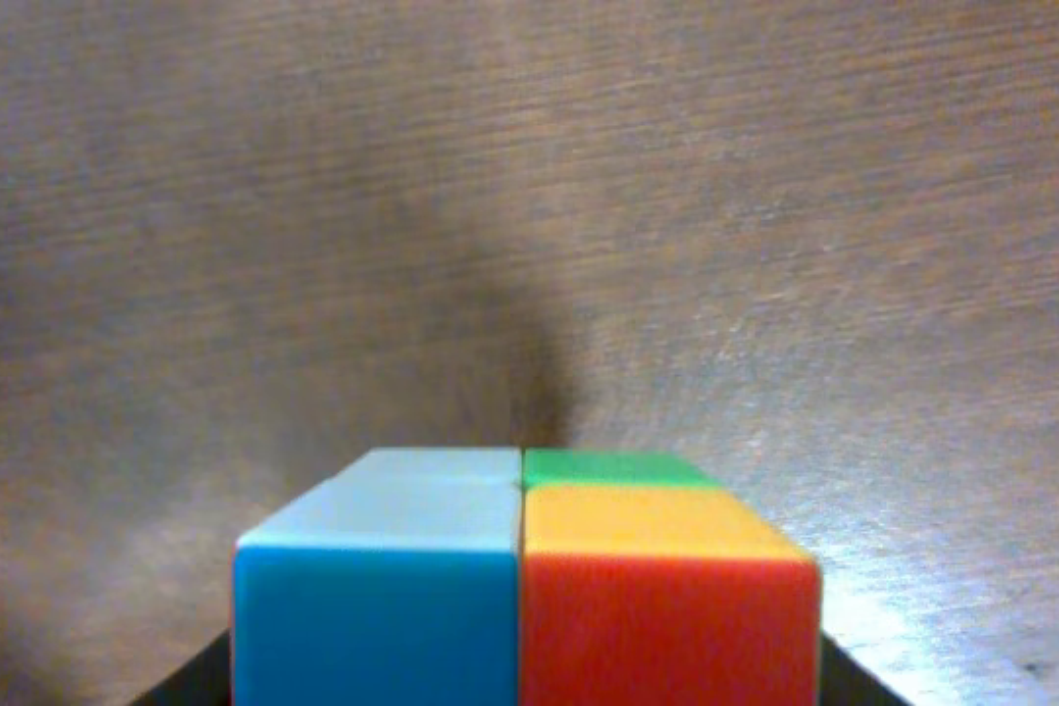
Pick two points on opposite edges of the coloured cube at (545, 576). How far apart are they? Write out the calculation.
Physical size ≈ 5.5 cm
Edge pixels: (232, 576), (820, 576)
Size in pixels = 820 - 232 = 588 px
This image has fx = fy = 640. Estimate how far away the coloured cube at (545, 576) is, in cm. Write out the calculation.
Distance = focal length × physical size / size in pixels = 640 × 5.5 / 588 = 6.0 cm
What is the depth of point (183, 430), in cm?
13.4
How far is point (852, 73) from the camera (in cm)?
12.9
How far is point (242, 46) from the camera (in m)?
0.13
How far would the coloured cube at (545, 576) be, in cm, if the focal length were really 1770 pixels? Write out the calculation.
Distance = focal length × physical size / size in pixels = 1770 × 5.5 / 588 = 16.6 cm
